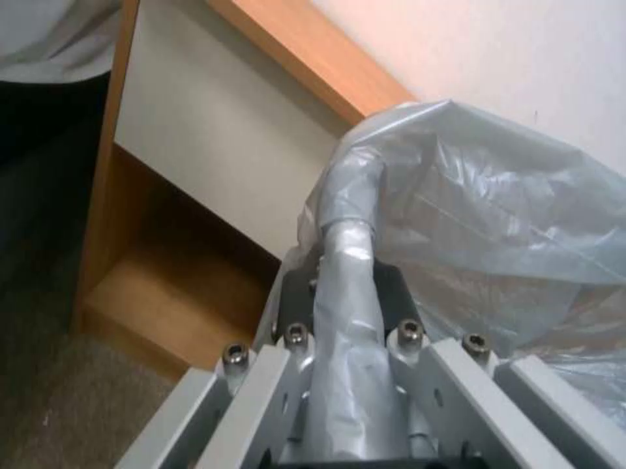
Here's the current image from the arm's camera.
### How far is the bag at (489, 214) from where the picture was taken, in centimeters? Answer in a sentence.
The bag at (489, 214) appears at a camera distance of 16.3 centimeters.

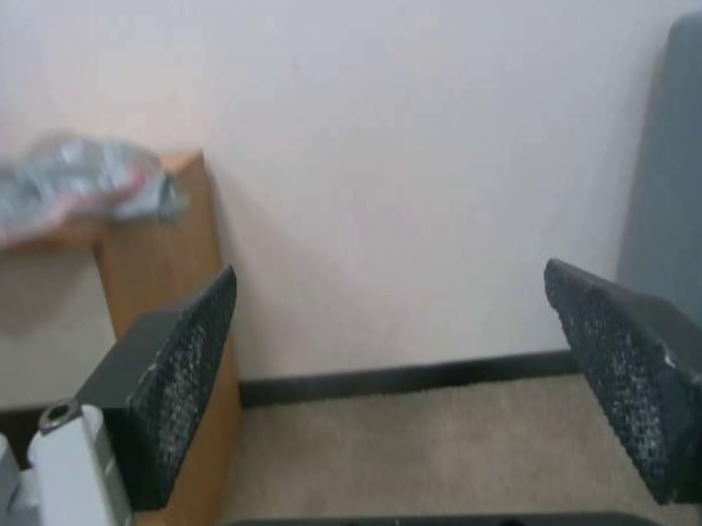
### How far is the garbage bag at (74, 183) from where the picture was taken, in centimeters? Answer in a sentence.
The garbage bag at (74, 183) appears at a camera distance of 40.8 centimeters.

